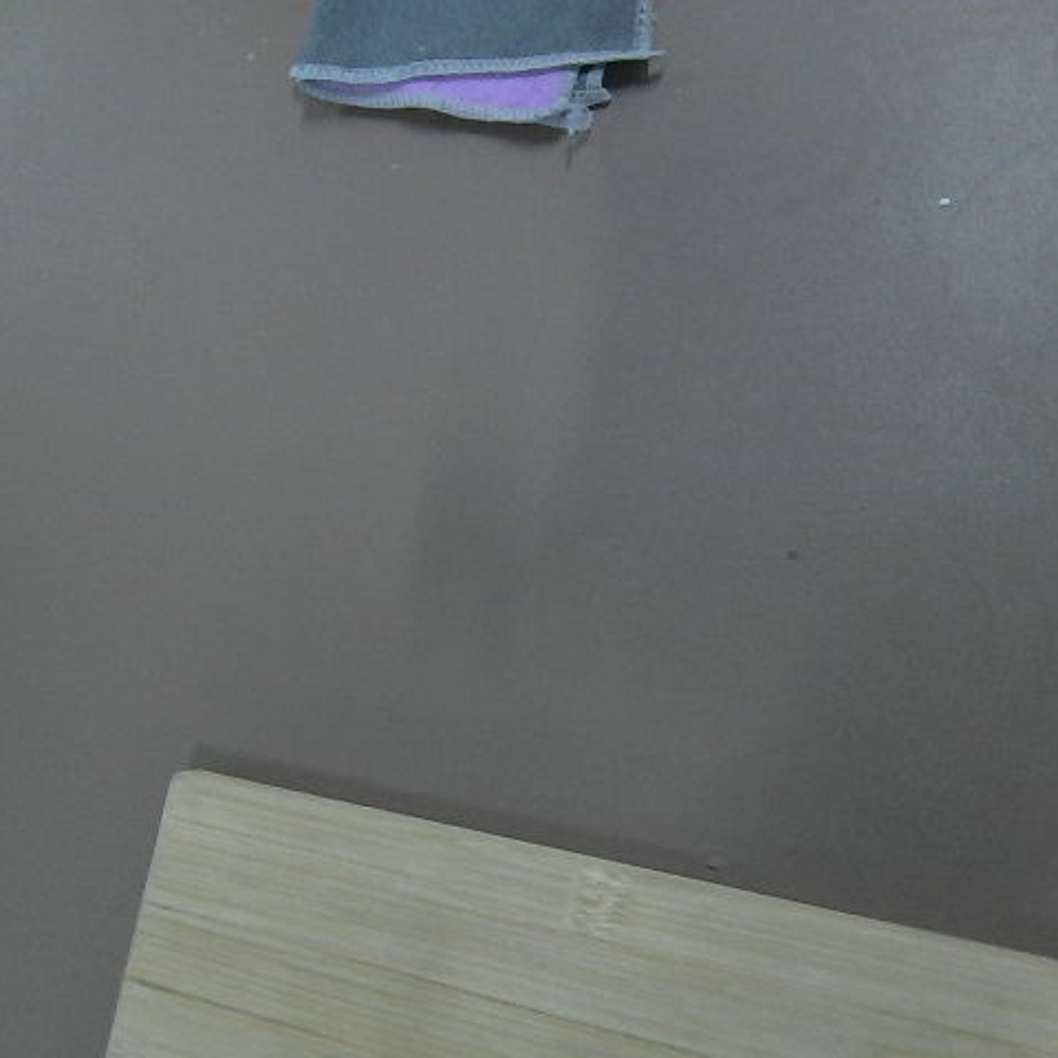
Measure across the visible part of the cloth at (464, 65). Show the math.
True size ≈ 11.5 cm
Edge pixels: (296, 65), (602, 65)
Apparent size = 602 - 296 = 306 px
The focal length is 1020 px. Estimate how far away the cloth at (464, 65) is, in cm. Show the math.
Depth = focal length * true size / apparent size = 1020 * 11.5 / 306 = 38.3 cm
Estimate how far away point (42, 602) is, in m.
0.377
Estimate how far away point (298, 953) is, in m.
0.307
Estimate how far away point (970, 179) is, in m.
0.324
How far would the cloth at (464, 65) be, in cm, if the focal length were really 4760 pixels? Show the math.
Depth = focal length * true size / apparent size = 4760 * 11.5 / 306 = 178.9 cm
